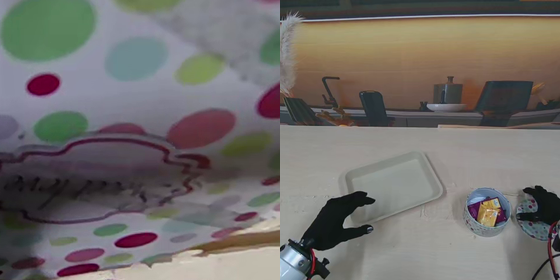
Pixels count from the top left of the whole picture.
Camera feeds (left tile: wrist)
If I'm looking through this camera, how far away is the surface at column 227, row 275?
around 0.238 meters
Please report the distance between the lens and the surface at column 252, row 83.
around 0.071 meters
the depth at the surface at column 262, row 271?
around 0.248 meters
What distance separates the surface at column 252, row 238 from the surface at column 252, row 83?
around 0.127 meters
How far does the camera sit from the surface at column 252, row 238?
around 0.187 meters
